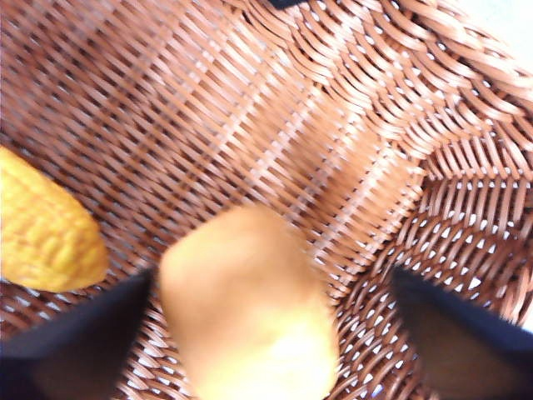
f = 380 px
(1) If the yellow corn seen at (46,226) tows the tan potato seen at (251,309) behind it, which way is the pair heading in the image, left or right?
Solution: Left
(2) Suppose the yellow corn seen at (46,226) is pushed on its right side, camera view. Does it slide toward the tan potato seen at (251,309)?
Solution: No
(3) In OpenGL-style texture coordinates with v = 0 at the bottom of the image, which has the smaller v, the yellow corn seen at (46,226) or the tan potato seen at (251,309)?
Solution: The tan potato
